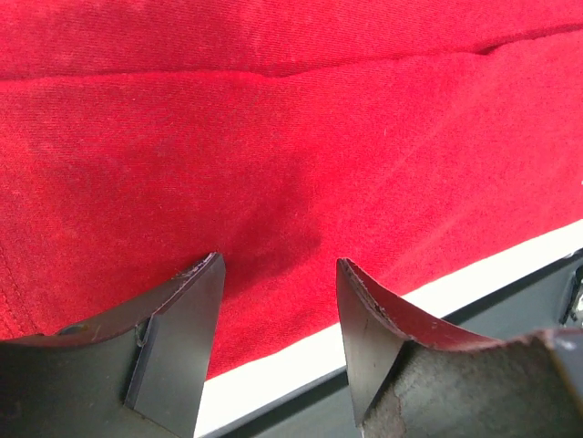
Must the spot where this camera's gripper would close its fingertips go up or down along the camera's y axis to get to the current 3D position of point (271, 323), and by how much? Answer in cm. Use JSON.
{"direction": "down", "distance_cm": 3.2}

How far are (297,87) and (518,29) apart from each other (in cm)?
12.0

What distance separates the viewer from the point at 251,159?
5.19 inches

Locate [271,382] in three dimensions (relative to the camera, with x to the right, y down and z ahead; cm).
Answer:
(-1.0, 8.9, 20.0)

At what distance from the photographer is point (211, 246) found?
0.472 ft

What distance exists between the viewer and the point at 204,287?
123 mm

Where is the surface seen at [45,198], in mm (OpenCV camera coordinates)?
(-76, -8, 110)

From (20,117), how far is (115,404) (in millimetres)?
84

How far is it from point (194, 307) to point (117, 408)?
47 mm

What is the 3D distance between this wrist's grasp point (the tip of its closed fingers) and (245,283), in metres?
0.019

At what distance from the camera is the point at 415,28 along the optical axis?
142 mm

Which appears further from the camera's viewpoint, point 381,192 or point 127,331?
point 381,192

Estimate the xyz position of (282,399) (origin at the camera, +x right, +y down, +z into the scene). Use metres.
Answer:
(-0.004, 0.105, 0.213)

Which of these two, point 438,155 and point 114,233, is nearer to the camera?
point 114,233

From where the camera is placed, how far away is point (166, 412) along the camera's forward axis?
0.288ft

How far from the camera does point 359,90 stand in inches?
5.58

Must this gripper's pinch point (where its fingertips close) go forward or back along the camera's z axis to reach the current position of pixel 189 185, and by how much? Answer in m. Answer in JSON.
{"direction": "back", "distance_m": 0.024}

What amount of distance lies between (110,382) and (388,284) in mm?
162

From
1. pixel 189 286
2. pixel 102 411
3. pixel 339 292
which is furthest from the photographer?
pixel 339 292

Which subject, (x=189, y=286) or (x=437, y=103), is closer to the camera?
(x=189, y=286)

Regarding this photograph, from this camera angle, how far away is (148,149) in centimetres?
11.5

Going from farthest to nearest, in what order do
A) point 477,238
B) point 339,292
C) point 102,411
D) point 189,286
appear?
1. point 477,238
2. point 339,292
3. point 189,286
4. point 102,411

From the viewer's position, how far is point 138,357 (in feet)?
0.237

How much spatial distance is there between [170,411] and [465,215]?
0.185 m

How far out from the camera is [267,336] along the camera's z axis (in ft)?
0.583

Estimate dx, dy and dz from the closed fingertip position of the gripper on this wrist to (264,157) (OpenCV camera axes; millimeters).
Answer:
(-4, -42, -15)

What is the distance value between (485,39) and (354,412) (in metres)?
0.167
